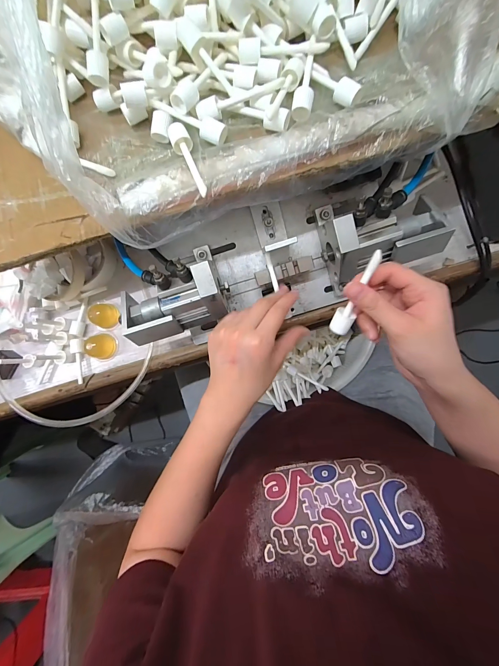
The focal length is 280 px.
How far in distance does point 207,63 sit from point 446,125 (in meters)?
0.217

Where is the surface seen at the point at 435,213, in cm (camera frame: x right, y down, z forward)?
(20.4, -13.3, 31.2)

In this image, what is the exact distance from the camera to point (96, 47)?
24.4cm

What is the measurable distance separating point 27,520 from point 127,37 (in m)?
1.726

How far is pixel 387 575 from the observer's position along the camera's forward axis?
19.3 cm

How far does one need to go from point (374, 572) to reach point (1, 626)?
1.583 m

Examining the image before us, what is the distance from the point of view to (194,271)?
0.298 m

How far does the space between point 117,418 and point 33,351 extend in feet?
2.357

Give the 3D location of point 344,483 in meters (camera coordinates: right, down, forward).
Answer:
(0.078, 0.124, 0.247)

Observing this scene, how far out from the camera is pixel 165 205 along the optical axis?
9.64 inches

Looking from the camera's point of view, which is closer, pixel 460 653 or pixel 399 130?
pixel 460 653

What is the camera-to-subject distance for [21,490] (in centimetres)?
123.9

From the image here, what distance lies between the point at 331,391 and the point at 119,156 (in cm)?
47.2

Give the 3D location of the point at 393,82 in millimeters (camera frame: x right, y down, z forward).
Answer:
(134, -235, 257)

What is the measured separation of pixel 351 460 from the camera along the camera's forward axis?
10.75 inches

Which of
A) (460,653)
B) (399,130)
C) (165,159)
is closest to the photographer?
(460,653)

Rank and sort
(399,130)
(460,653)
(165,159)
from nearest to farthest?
(460,653)
(399,130)
(165,159)

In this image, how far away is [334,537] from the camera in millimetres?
219

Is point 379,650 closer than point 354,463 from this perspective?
Yes

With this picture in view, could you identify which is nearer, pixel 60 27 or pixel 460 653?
pixel 460 653

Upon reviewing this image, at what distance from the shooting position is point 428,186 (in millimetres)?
388

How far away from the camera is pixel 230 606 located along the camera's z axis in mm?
193

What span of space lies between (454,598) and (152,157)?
1.308ft
